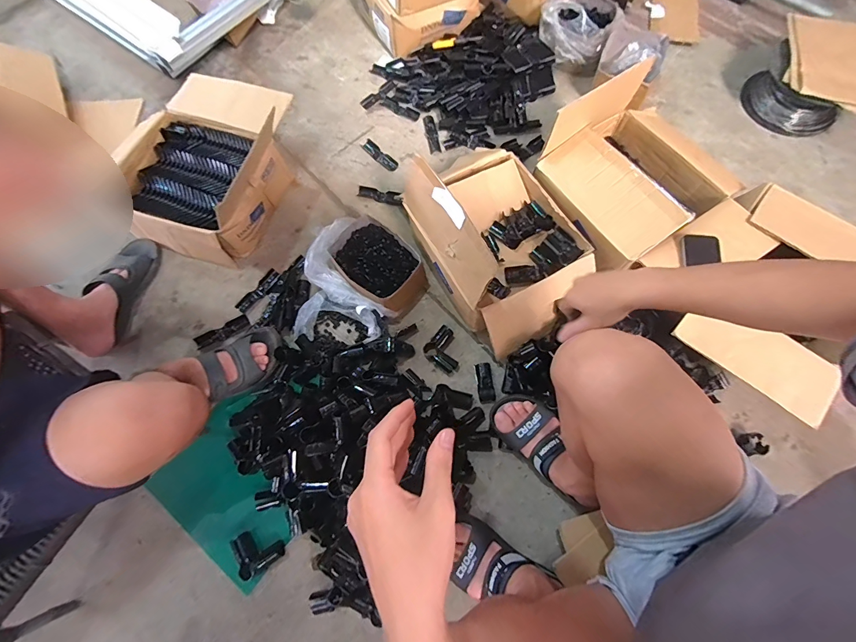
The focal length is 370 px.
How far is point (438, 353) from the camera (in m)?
0.83
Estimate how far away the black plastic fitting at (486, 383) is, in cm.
81.6
